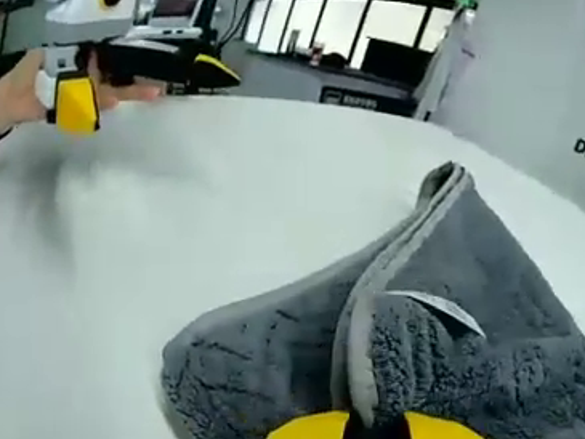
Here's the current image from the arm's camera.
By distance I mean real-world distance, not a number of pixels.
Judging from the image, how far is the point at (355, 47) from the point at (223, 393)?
~4.70 meters
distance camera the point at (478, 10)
Close to 2.01 meters.
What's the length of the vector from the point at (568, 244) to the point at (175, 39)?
Roughly 0.70 meters in a straight line.
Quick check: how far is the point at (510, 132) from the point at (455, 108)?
My estimate is 0.48 meters.
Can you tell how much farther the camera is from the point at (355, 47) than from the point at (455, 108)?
1.73 meters more distance.
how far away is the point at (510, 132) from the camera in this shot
The point at (510, 132) sits about 2.09 meters away.
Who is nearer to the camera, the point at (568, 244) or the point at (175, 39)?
The point at (568, 244).
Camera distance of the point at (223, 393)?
I'd estimate 0.11 meters.
